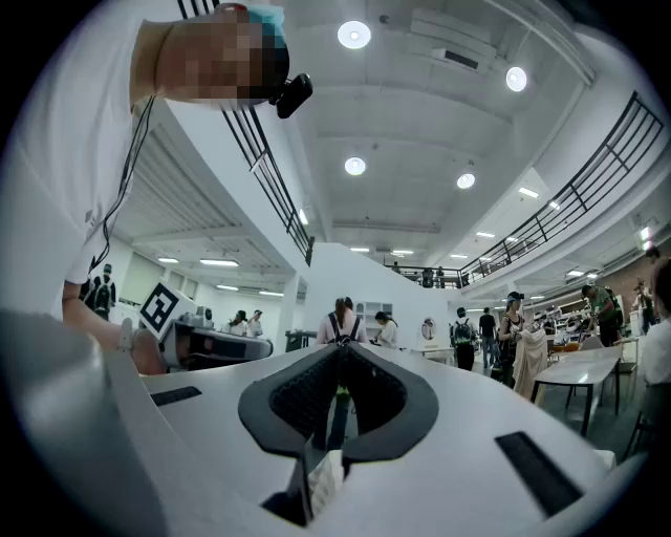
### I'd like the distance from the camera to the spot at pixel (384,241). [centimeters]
850.1

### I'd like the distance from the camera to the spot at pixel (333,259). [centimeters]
449.8

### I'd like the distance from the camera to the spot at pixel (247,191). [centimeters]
173.2

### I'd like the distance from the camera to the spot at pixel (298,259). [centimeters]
371.8

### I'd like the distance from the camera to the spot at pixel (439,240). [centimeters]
732.5

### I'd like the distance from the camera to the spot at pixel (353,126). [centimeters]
348.1

